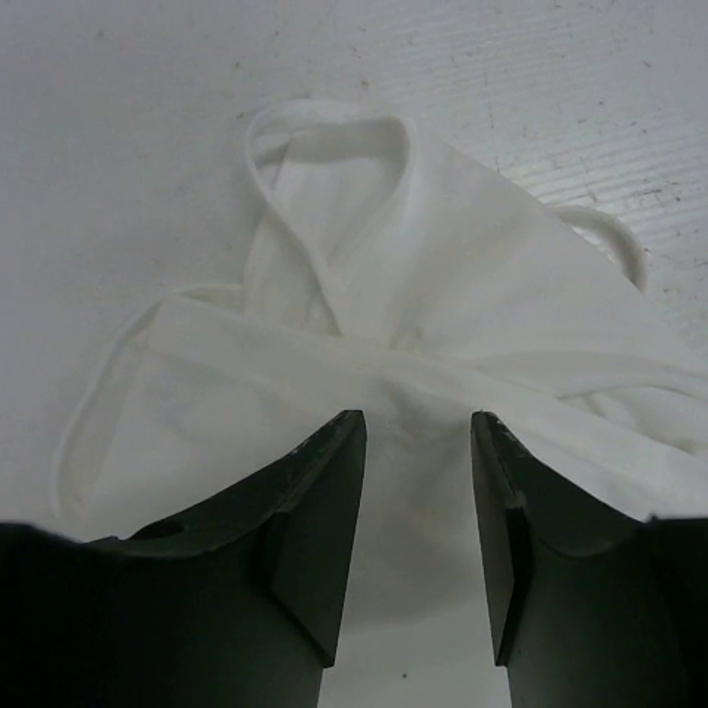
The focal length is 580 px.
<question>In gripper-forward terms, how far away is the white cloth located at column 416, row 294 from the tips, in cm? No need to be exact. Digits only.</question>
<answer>5</answer>
